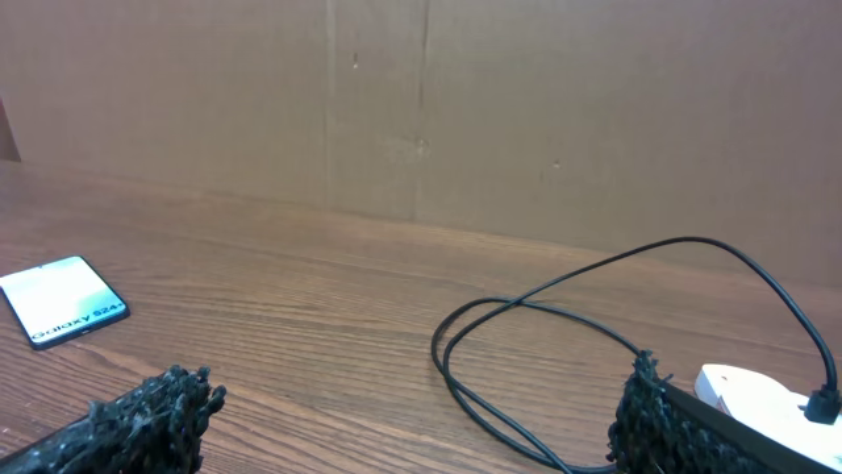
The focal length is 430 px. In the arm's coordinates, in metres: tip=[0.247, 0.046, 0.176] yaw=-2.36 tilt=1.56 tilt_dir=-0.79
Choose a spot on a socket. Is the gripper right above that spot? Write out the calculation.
Socket: at (771, 393)
Going straight down, the gripper lands: below the image
Offset right in the image: about 0.284 m
Offset up in the image: about 0.175 m
Image right, in the arm's axes = (cos(yaw), sin(yaw)) = (cos(-2.36), sin(-2.36)) = (-0.710, -0.704)
Image up, in the arm's axes = (-sin(yaw), cos(yaw)) = (0.704, -0.710)
Move = offset right * image right + offset up * image up = 0.284 * (-0.710, -0.704) + 0.175 * (0.704, -0.710) = (-0.078, -0.324) m
Target = tip + move = (0.247, 0.046) + (-0.078, -0.324) = (0.169, -0.278) m
Length of the move = sqrt((-0.078)^2 + (-0.324)^2) = 0.333 m
Lined up (within 0.02 m)? 0.333 >= 0.02, so no
